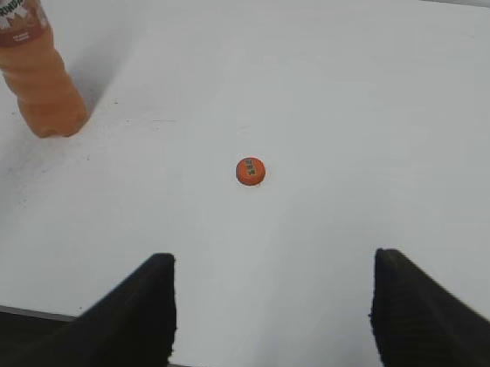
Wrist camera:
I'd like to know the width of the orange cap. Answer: 28 mm.
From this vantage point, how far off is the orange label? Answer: 360 mm.
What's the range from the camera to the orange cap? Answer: 420 mm.
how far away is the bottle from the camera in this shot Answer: 426 mm.
